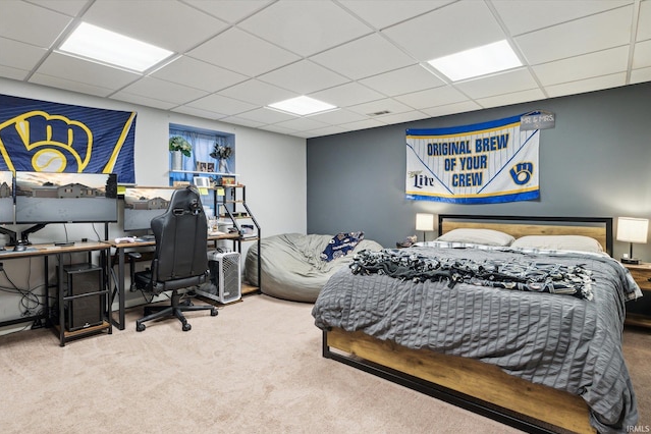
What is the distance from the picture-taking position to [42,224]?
3.23 meters

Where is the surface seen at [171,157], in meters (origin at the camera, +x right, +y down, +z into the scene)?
(-1.93, -0.75, 4.49)

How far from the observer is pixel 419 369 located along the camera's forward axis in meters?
2.21

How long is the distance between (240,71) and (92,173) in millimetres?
1859

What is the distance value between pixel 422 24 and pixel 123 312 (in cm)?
344

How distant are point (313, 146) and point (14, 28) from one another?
14.4 feet

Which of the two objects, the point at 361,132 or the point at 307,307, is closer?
the point at 307,307

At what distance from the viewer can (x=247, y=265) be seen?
4959 millimetres

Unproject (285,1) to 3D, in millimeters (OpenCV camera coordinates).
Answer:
(-224, -1215, 2017)

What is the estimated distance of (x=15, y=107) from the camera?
3.28m

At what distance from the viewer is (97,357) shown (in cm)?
274

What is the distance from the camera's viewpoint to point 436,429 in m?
1.88

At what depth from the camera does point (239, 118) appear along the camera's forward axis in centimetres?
475

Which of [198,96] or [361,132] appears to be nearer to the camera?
[198,96]

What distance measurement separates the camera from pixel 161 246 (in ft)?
10.5

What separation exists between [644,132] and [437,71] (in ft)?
7.14

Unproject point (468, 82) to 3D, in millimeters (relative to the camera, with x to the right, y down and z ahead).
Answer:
(1332, -1261, 3341)

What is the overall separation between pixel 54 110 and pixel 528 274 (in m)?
4.31

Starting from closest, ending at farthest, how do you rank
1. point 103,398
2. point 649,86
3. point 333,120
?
point 103,398
point 649,86
point 333,120

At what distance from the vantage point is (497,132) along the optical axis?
4.31 meters

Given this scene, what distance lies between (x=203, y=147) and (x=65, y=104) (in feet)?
5.60

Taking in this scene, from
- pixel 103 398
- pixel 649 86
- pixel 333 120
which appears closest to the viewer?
pixel 103 398

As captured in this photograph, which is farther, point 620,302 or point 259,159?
point 259,159
